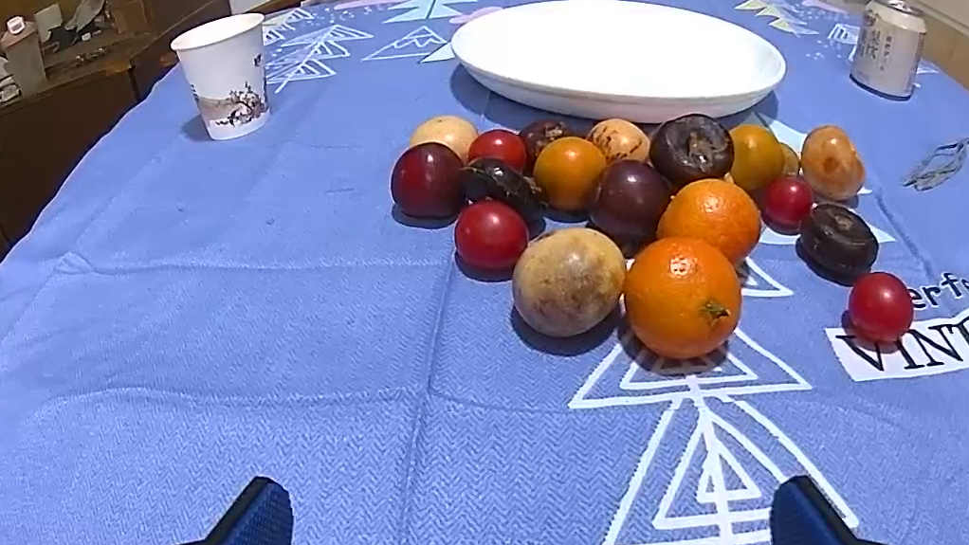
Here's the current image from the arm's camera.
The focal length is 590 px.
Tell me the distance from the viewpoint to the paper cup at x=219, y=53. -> It's roughly 13.2 inches from the lens.
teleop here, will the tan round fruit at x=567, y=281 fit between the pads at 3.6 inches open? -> Yes.
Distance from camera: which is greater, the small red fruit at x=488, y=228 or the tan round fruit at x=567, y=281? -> The small red fruit is deeper.
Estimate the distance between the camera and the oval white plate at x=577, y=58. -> 17.6 inches or so.
